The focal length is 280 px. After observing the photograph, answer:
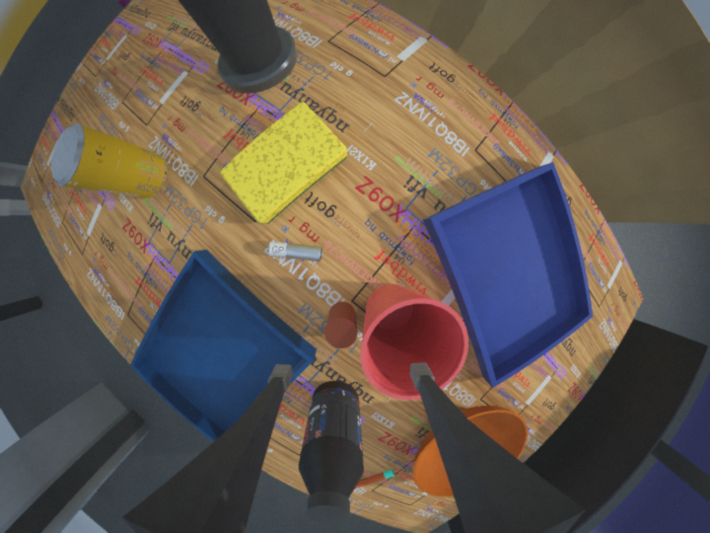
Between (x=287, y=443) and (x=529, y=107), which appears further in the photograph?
(x=529, y=107)

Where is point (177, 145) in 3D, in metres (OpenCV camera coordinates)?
(-0.202, -0.137, 0.249)

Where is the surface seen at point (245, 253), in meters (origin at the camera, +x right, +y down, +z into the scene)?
(-0.111, -0.013, 0.265)

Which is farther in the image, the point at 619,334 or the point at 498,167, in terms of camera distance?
the point at 619,334

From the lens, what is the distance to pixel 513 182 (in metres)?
0.24

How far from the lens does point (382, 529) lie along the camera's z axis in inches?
41.76

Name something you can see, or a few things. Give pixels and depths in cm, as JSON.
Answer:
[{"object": "sponge", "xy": [283, 163], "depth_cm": 22.9}, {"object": "bowl", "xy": [490, 423], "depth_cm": 29.1}, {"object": "cylinder", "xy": [341, 326], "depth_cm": 21.8}, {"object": "tray", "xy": [215, 346], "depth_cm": 27.2}, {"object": "bottle", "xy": [331, 453], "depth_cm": 17.2}, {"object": "battery", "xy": [295, 251], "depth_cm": 25.2}]

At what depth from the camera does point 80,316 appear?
88.3cm

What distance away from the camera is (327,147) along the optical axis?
0.23 m

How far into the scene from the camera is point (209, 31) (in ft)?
0.47

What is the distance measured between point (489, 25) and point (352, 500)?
31.54 inches

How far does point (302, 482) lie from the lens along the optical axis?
302mm

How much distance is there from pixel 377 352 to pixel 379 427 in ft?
0.49

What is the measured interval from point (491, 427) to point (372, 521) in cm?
139.5

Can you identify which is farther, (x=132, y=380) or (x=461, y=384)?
(x=132, y=380)

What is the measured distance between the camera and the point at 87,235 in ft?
0.84

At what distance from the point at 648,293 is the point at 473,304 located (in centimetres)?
171.4

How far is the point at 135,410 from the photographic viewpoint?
3.093 ft
